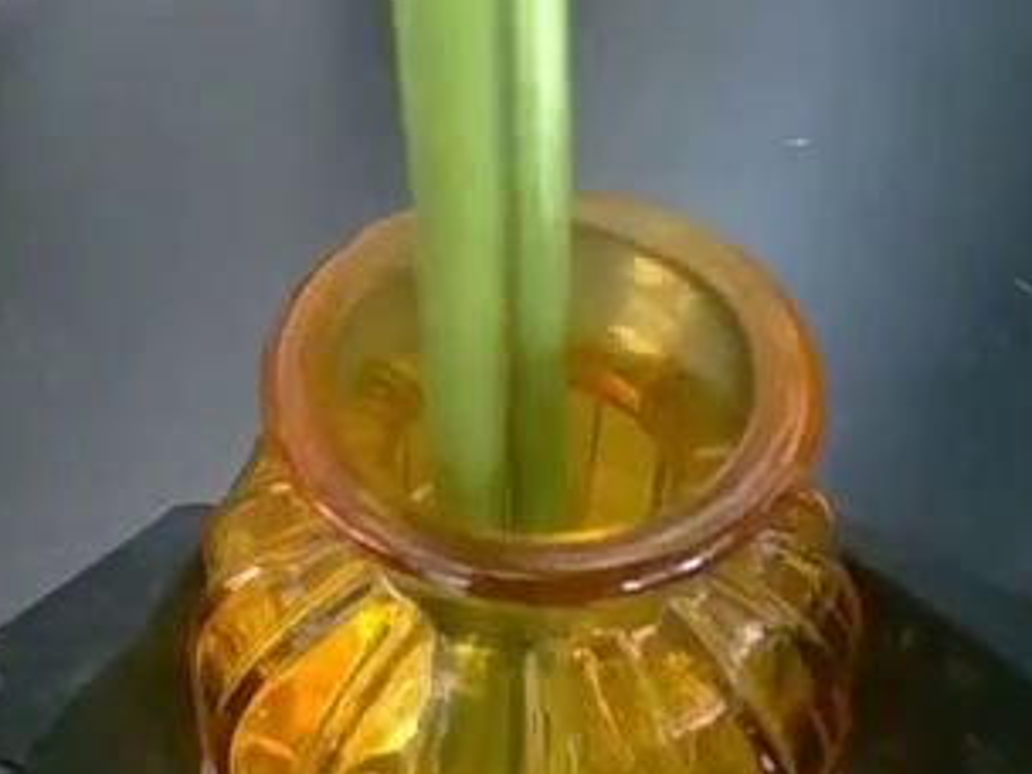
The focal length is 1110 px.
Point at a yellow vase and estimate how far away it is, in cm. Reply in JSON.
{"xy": [527, 717], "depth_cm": 7.5}
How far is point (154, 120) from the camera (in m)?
0.269
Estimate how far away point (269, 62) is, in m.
0.283
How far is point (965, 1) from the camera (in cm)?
31.0
